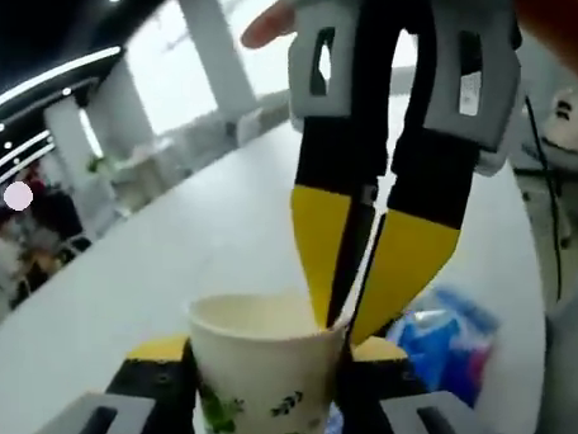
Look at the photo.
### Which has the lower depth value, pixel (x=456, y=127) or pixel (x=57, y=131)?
pixel (x=456, y=127)

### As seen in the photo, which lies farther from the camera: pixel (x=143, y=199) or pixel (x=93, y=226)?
pixel (x=143, y=199)

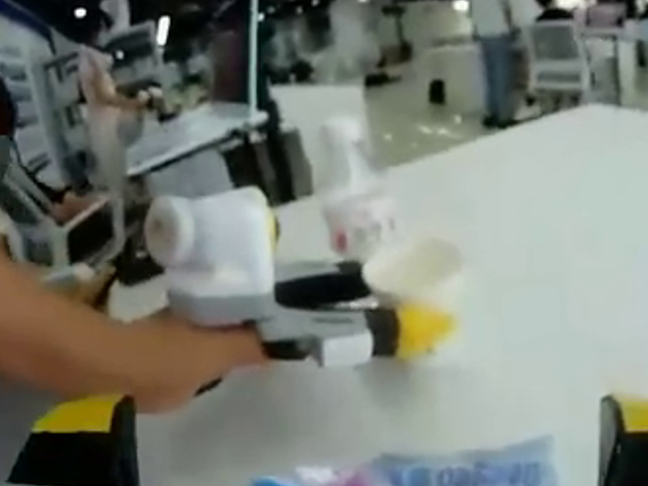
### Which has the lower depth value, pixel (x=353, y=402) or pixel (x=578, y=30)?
pixel (x=353, y=402)

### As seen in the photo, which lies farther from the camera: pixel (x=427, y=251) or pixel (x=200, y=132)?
pixel (x=200, y=132)

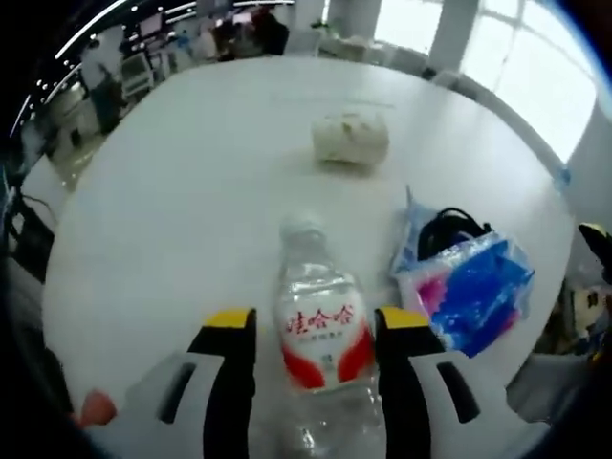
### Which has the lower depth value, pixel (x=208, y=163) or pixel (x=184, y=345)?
pixel (x=184, y=345)

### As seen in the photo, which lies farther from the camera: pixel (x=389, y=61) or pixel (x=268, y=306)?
pixel (x=389, y=61)

